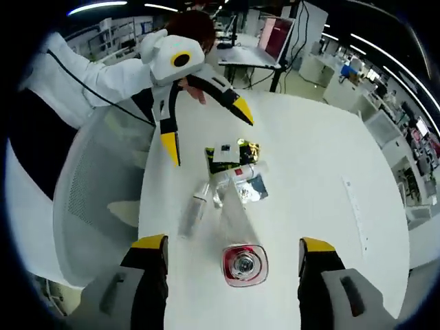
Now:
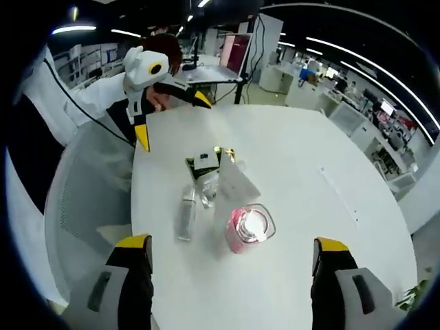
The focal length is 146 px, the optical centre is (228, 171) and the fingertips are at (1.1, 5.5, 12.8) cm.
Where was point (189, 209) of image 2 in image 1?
[198, 207]
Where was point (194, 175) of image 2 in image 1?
[210, 169]
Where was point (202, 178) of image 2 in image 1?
[218, 175]
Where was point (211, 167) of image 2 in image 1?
[231, 162]
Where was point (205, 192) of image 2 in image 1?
[218, 190]
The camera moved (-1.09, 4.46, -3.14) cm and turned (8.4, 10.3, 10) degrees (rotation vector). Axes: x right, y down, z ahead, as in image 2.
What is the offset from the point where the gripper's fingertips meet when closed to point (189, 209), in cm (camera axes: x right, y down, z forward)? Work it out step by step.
In image 1: (198, 207)
Lens distortion: small
Corrected for the turn = (198, 207) rotated by (-8.4, -10.3, -10) degrees = (177, 241)
Shift in y = 241 - 209 = 32 px
Pixels from centre = 241 - 171 = 70 px
Depth = (focal length * move down - pixels from centre * move ahead) / shift = (146 * 4.46 - 70 * (-3.14)) / 32 = (651.16 - (-219.8)) / 32 = 870.96 / 32 = 27.2 cm
Right of the camera: about -7.7 cm
Down from the camera: about 7.5 cm
Offset = (right, down, depth) - fingertips = (-7.7, 7.5, 27.2) - (1.1, 5.5, 12.8) = (-8.8, 2.0, 14.4) cm
Would the fingertips close on that exact spot? no
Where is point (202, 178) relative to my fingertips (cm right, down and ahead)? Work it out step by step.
In image 1: (218, 175)
Lens distortion: small
Corrected for the turn = (218, 175) rotated by (-8.4, -10.3, -10) degrees = (194, 201)
Shift in y = 201 - 178 = 23 px
Pixels from centre = 201 - 171 = 30 px
Depth = (focal length * move down - pixels from centre * move ahead) / shift = (146 * 4.46 - 30 * (-3.14)) / 23 = (651.16 - (-94.2)) / 23 = 745.36 / 23 = 32.4 cm
Right of the camera: about -6.0 cm
Down from the camera: about 1.6 cm
Offset = (right, down, depth) - fingertips = (-6.0, 1.6, 32.4) - (1.1, 5.5, 12.8) = (-7.1, -3.9, 19.6) cm
Would the fingertips close on that exact spot? no
